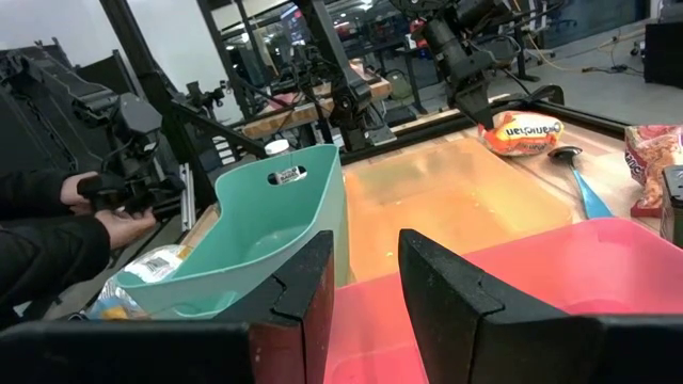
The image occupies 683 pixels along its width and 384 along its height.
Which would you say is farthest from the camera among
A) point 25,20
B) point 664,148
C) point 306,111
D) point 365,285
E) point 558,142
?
point 25,20

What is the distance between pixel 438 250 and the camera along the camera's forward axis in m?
0.088

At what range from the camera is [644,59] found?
3.008 metres

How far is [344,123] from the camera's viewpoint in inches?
28.83

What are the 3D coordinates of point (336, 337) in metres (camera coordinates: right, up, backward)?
(-0.004, -0.120, -0.287)

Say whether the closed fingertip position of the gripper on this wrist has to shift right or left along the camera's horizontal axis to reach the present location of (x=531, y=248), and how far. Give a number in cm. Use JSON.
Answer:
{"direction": "right", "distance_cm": 13.4}

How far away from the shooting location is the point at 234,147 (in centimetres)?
84.2

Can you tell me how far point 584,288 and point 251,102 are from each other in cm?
210.8

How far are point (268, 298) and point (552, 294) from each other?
289 mm

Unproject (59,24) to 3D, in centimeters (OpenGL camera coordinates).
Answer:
(-251.7, 150.7, -306.7)

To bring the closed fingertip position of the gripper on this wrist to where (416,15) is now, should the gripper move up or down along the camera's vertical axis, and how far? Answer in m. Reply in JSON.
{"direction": "up", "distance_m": 0.310}

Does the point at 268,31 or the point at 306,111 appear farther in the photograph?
the point at 268,31

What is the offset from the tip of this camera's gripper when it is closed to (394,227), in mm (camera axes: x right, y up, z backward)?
(62, -29, -362)

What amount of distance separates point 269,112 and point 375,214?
138.1 cm

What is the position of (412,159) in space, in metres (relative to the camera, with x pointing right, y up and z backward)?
(0.133, 0.062, -0.646)

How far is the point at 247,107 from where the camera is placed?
2057 millimetres

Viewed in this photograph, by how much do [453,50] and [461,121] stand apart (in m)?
0.246

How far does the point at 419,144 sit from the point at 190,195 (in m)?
0.510

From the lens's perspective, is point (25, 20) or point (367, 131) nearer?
point (367, 131)

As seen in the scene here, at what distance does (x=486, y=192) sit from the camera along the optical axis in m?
0.481

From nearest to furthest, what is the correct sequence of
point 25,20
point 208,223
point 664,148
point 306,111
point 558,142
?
point 664,148 → point 558,142 → point 208,223 → point 306,111 → point 25,20

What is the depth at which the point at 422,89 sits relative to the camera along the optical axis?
3.974 meters

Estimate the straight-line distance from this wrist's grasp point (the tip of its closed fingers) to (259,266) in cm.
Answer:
17.8

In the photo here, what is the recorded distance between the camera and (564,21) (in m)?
4.285

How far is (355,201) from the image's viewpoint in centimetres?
58.5

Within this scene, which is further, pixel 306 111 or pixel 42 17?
pixel 42 17

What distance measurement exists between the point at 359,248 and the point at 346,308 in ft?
0.578
